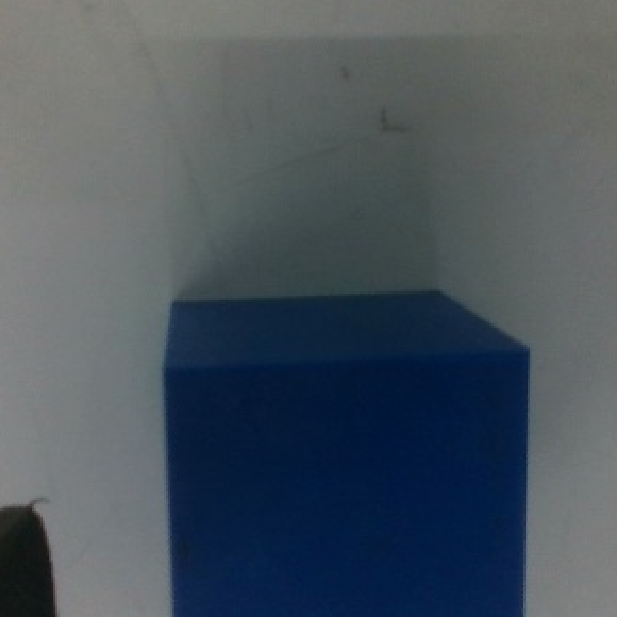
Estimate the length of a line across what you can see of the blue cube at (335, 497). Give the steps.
Actual span ~ 5.0 cm
Edge pixels: (171, 504), (524, 491)
Span in pixels = sqrt((524 - 171)**2 + (504 - 491)**2) = 353 px
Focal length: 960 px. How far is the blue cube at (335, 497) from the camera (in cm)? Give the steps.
Depth = focal length * actual span / span in pixels = 960 * 5.0 / 353 = 13.6 cm
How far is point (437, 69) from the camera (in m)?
0.17
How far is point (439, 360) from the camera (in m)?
0.13
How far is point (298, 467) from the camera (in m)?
0.13
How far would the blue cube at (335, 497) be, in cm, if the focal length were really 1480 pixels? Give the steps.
Depth = focal length * actual span / span in pixels = 1480 * 5.0 / 353 = 21.0 cm
